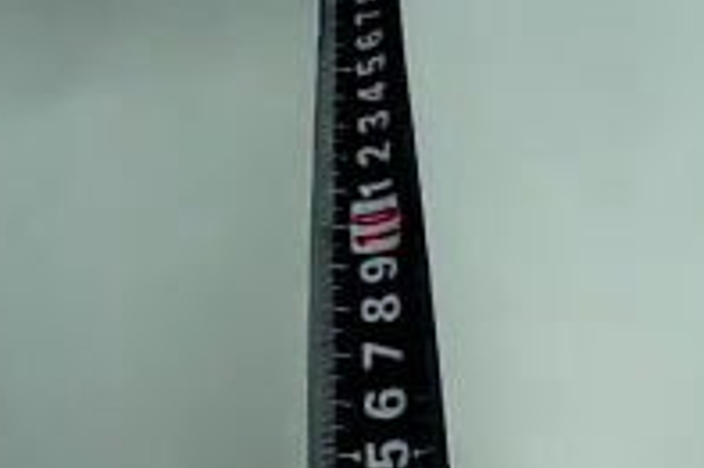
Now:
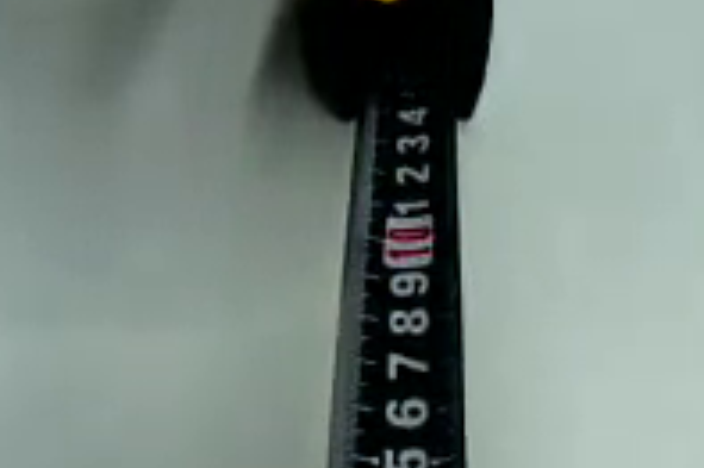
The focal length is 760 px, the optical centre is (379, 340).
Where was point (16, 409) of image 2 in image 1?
[39, 167]
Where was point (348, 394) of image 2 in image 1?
[332, 97]
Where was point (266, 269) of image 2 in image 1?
[254, 46]
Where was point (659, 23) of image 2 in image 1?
out of view
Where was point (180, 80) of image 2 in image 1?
out of view
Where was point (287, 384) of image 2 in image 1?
[277, 120]
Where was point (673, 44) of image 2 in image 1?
out of view
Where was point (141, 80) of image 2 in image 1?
out of view
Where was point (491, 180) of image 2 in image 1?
out of view
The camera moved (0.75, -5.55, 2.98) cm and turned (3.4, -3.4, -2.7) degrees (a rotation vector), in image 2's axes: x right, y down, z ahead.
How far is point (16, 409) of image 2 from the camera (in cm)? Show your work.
Same point in image 1: (39, 167)
Lens distortion: too large to triangulate
Depth by eye ≈ 16.4 cm
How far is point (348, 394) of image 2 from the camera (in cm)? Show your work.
Same point in image 1: (332, 97)
Lens distortion: too large to triangulate
Depth by eye ≈ 13.9 cm
